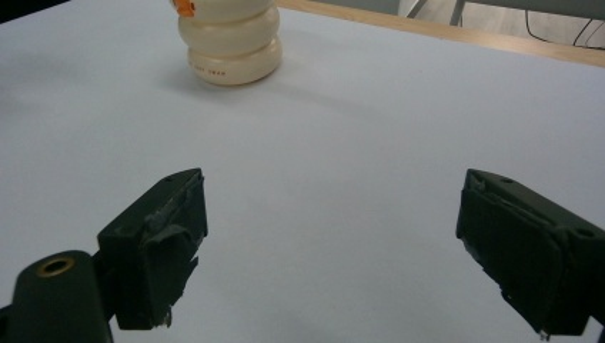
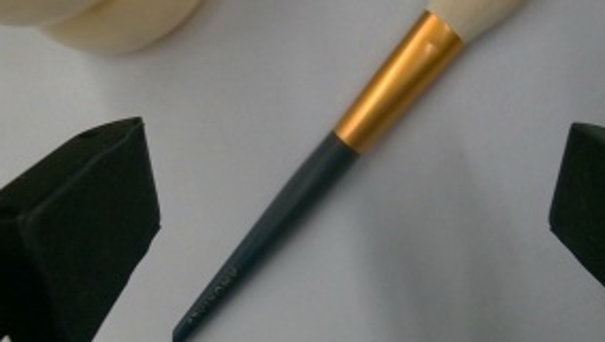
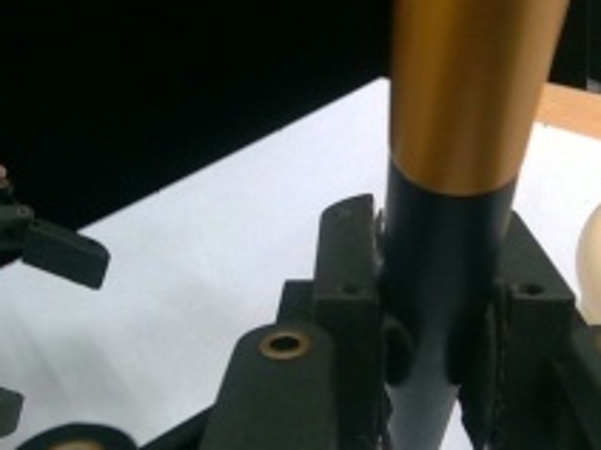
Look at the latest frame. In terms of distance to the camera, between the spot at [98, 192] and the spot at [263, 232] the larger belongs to the spot at [98, 192].
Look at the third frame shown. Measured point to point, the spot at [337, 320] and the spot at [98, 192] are 99.4 cm apart.
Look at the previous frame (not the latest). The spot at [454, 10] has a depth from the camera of 13.2 cm.
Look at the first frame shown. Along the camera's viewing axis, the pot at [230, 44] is 28.4 cm out.
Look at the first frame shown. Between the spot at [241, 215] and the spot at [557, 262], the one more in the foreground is the spot at [557, 262].
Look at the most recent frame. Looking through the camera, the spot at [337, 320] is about 7.9 cm away.
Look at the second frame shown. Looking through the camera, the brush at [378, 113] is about 14.3 cm away.
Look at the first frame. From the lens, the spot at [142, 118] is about 29.5 cm away.
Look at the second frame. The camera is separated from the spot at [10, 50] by 23.0 cm.
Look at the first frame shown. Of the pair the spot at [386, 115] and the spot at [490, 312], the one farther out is the spot at [386, 115].
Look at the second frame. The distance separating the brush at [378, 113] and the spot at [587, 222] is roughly 7.3 cm.
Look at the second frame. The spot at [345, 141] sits 14.6 cm from the camera.
